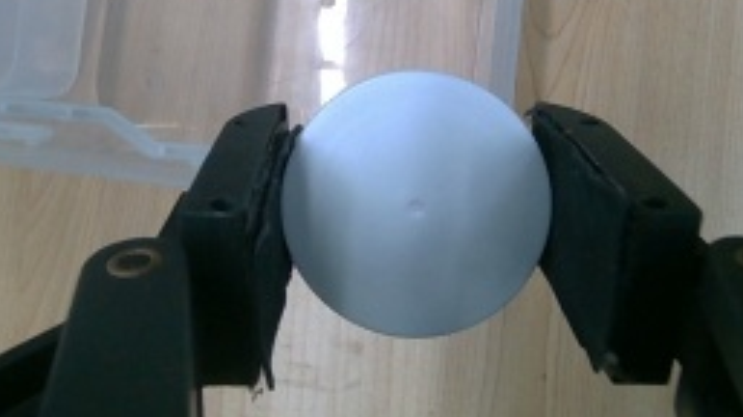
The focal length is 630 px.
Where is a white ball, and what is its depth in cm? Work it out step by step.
Location: (417, 189)
Endpoints: (284, 204), (550, 204)
Size in the image = 550 − 284 = 266 px
Real size ≈ 3.8 cm
Depth = focal length × real size / size in the image = 630 × 3.8 / 266 = 9.0 cm
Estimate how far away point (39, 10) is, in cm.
30.6
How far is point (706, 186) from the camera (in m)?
0.259
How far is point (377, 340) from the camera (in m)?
0.276
